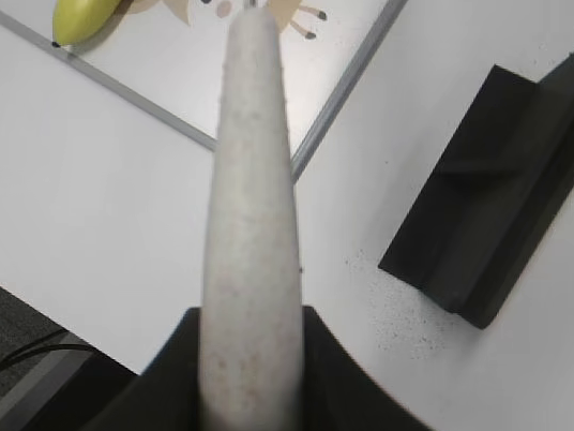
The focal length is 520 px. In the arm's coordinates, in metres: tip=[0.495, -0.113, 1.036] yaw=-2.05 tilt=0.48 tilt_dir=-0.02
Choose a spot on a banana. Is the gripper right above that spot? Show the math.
Banana: at (78, 17)
Where the gripper would land: (253, 347)
Gap right in the image ~ -0.177 m
Gap up in the image ~ 0.185 m
Image right, in the arm's axes = (cos(yaw), sin(yaw)) = (cos(-2.05), sin(-2.05)) = (-0.461, -0.887)
Image up, in the arm's axes = (-sin(yaw), cos(yaw)) = (0.887, -0.461)
Move = gap right * image right + gap up * image up = -0.177 * (-0.461, -0.887) + 0.185 * (0.887, -0.461) = (0.246, 0.072) m
Goal = tip + move = (0.495, -0.113) + (0.246, 0.072) = (0.741, -0.041) m
Distance to move = sqrt(0.246**2 + 0.072**2) = 0.256 m
Lined up (within 0.02 m)? 0.256 >= 0.02, so no
